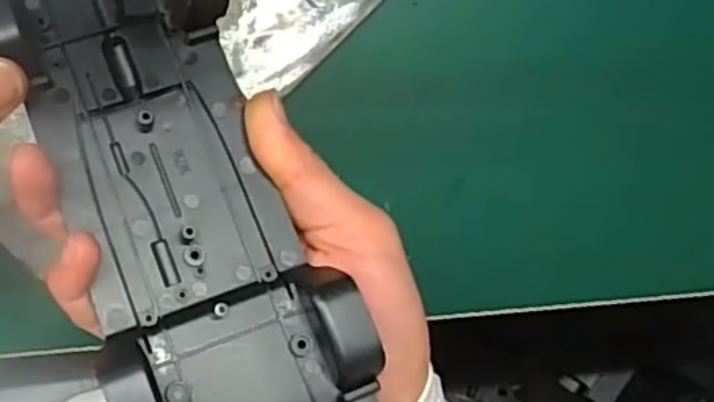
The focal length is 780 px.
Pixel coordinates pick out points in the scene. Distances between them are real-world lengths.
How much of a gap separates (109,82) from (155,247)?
5.7cm

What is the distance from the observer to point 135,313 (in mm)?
225

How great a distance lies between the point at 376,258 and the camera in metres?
0.248

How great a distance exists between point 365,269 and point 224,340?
4.9 centimetres

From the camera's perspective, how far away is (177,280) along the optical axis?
23.2 centimetres

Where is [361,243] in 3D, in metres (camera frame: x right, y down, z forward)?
(0.000, 0.013, 0.248)

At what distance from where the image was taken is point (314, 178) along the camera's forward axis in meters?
0.250

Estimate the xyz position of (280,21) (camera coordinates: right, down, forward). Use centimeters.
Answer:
(-3.2, -7.4, 31.8)

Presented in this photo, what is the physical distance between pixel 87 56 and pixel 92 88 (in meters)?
0.012

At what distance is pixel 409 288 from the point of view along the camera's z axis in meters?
0.253

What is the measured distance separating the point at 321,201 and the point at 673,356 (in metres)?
0.758

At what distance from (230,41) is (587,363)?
705 millimetres

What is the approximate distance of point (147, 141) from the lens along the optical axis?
0.241 meters

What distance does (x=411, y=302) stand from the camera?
25.2 centimetres

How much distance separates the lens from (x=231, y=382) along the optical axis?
0.226 m

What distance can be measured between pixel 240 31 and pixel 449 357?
2.129 feet

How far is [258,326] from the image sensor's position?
0.232 meters

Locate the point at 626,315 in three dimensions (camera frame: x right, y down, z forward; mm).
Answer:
(280, 123, 898)
